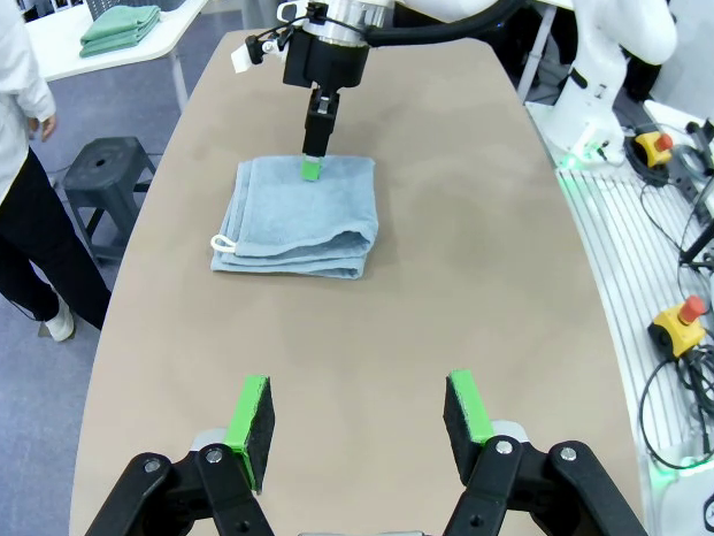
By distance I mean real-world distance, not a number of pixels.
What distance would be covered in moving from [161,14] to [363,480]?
1.185 metres

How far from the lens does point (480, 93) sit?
27.42 inches

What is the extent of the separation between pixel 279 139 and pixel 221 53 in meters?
0.342

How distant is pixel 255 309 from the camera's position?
0.435 m

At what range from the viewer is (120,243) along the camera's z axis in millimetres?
1513

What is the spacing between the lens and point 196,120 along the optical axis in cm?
61.8

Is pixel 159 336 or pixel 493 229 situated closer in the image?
pixel 159 336

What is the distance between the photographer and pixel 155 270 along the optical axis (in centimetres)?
45.5

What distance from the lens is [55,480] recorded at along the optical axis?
3.311 feet

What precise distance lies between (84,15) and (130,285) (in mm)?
1186

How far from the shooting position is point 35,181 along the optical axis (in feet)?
2.400

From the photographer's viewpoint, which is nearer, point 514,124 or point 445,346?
point 445,346

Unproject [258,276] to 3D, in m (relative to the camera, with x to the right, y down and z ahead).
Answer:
(-0.111, 0.009, 0.459)

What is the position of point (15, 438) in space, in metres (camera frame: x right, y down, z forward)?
(-1.252, 0.613, 1.058)

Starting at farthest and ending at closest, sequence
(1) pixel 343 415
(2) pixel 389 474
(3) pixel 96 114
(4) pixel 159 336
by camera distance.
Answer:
(3) pixel 96 114, (4) pixel 159 336, (1) pixel 343 415, (2) pixel 389 474

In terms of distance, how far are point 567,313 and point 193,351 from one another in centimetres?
42.4

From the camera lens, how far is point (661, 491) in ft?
1.437

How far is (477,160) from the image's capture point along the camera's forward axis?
1.937 feet

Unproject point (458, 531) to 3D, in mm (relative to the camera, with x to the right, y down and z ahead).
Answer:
(20, 52, 70)

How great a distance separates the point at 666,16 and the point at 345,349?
0.766 m

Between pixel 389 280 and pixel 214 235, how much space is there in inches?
8.59

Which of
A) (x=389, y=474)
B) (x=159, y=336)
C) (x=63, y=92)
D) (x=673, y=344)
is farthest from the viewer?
(x=63, y=92)

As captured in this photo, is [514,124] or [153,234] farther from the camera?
[514,124]
